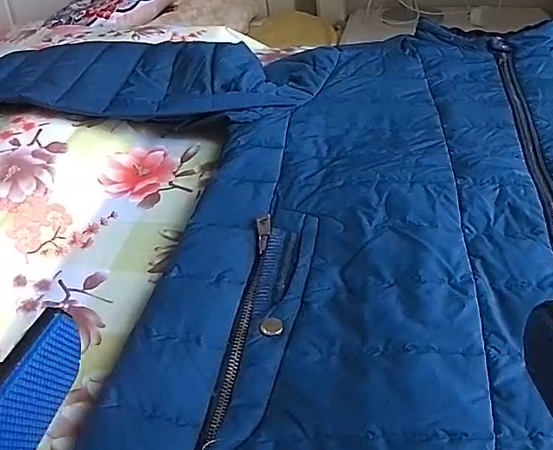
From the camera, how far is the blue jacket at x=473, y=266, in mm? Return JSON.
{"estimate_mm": 307}

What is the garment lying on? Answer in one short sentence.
It is lying on a light-colored fabric with a pink floral print.

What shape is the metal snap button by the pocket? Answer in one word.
Round

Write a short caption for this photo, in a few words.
Blue quilted jacket on floral fabric

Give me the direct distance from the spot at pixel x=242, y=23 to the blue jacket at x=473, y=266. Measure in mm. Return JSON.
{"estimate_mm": 1019}

